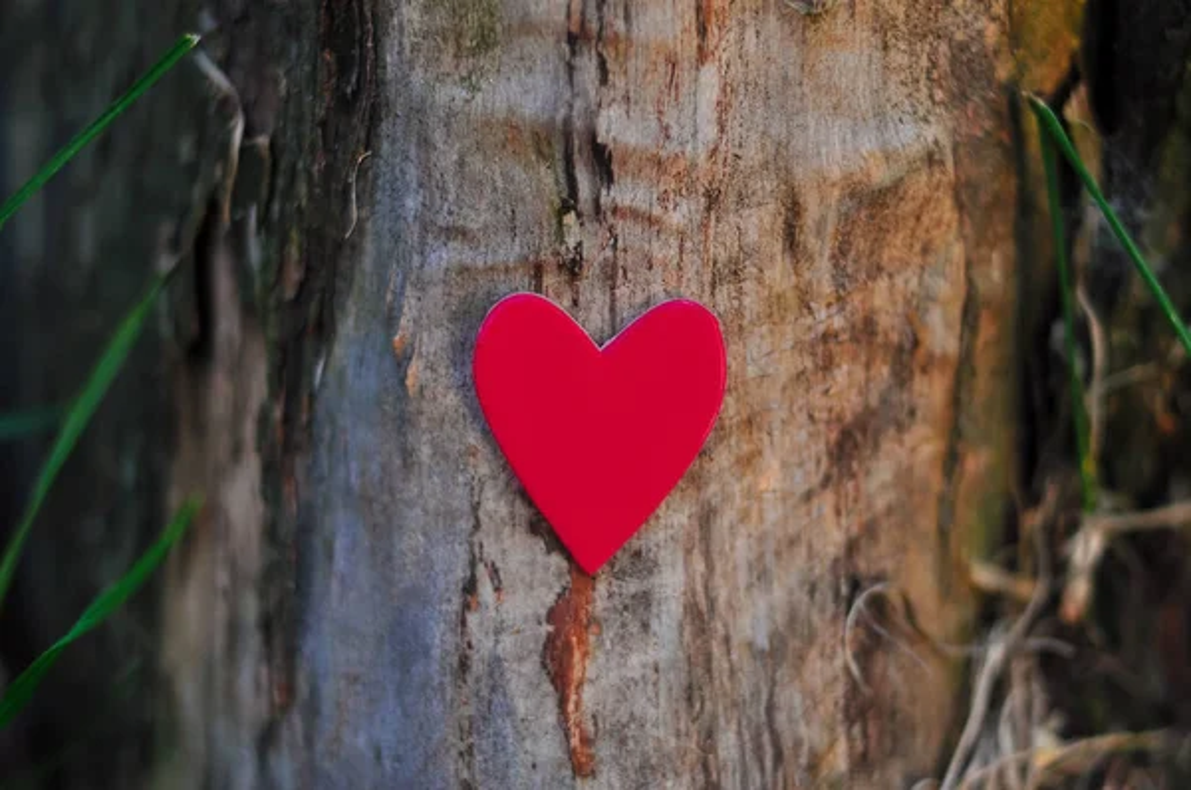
Do you think the spot at (1090, 652) or the green leaf at (1070, 324) is closer to the camera? Format: JSON

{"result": "green leaf at (1070, 324)"}

Camera-to-heart shape range, in millimeters? A rough figure will do. Format: JSON

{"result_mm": 301}

Give the depth of the spot at (1130, 54) relative to the camera. In millimeters, please. A rough figure will do. Format: JSON

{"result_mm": 341}

